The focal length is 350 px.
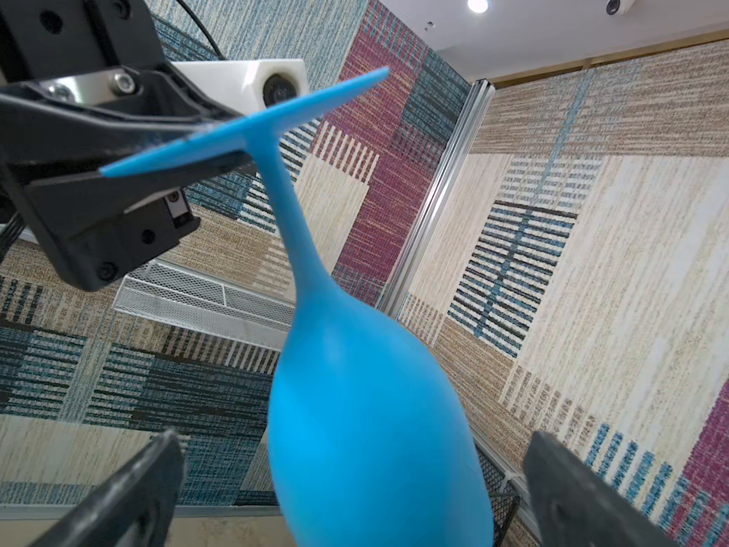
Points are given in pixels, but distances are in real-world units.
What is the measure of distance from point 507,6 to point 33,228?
2.048ft

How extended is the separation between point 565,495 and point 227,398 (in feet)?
2.37

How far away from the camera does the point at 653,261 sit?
422mm

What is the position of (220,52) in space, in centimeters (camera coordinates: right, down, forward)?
(-22.4, -32.1, 52.8)

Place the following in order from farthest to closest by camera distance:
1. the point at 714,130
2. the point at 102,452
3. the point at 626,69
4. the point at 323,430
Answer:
the point at 102,452, the point at 626,69, the point at 714,130, the point at 323,430

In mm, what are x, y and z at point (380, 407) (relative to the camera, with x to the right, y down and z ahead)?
(4, 37, 109)

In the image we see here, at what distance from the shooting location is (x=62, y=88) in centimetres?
11.2

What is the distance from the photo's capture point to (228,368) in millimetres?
689

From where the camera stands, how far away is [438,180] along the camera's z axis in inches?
30.14

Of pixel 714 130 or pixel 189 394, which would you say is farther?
pixel 189 394

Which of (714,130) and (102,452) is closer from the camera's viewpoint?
(714,130)

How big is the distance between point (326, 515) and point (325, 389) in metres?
0.03

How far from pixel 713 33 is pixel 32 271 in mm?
945

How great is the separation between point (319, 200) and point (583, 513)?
24.90 inches

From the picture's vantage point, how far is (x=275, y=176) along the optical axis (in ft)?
0.32

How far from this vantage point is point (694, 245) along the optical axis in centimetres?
39.4

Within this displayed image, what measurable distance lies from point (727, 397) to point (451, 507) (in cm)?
39.7

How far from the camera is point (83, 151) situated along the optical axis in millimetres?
104

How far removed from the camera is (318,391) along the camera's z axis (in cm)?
11.1

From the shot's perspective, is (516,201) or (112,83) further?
(516,201)

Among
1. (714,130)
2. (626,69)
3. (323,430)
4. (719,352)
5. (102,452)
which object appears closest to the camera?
(323,430)

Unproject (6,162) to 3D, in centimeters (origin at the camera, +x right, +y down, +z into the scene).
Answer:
(-11.7, -3.4, 11.0)

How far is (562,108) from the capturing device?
57.6 centimetres
